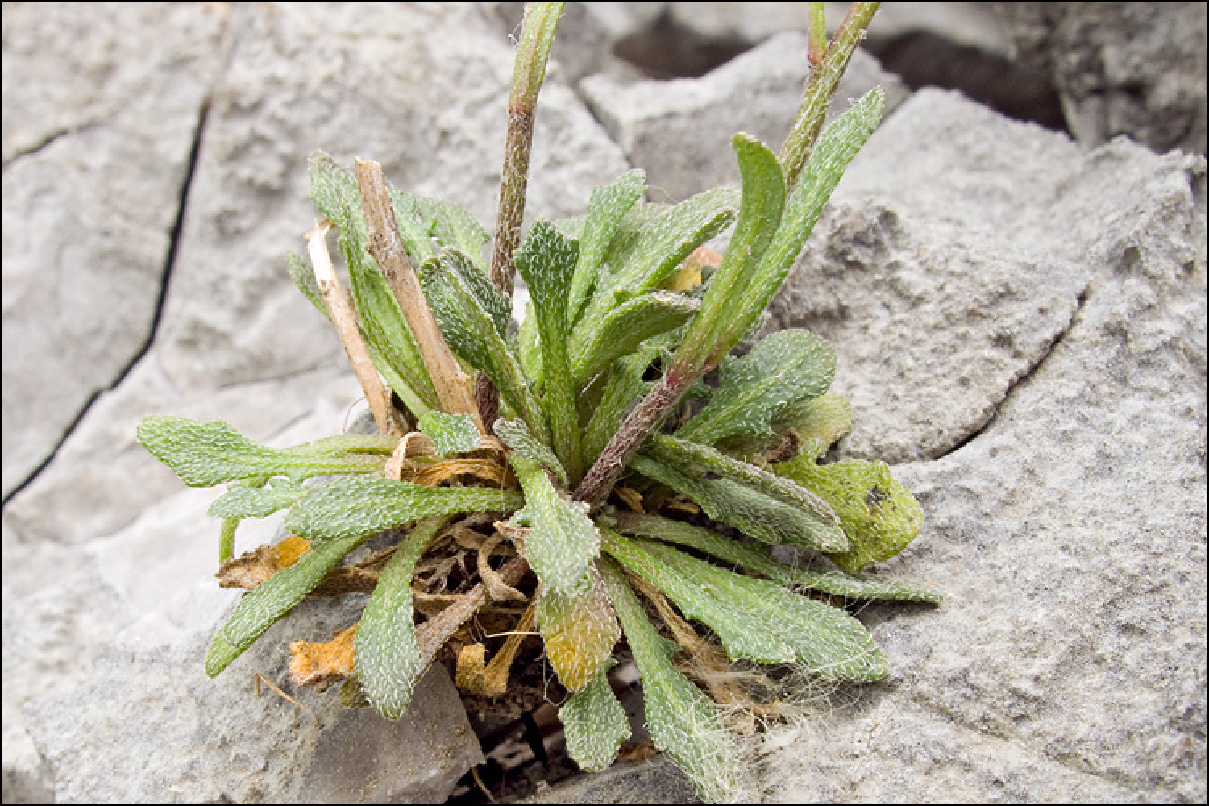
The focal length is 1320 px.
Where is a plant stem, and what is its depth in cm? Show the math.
Position in the image: (411, 292)
Endpoints: (353, 160), (482, 431)
Apparent size = sqrt((482 - 353)^2 + (431 - 160)^2) = 300 px
Real size: about 3.6 cm
Distance from the camera = focal length * real size / apparent size = 1320 * 3.6 / 300 = 15.8 cm
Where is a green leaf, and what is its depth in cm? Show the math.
Position in the image: (768, 561)
Endpoints: (613, 519), (938, 600)
Apparent size = sqrt((938 - 613)^2 + (600 - 519)^2) = 335 px
Real size: about 3.9 cm
Distance from the camera = focal length * real size / apparent size = 1320 * 3.9 / 335 = 15.4 cm
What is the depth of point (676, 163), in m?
0.233
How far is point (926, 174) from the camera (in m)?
0.211
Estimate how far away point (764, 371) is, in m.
0.159
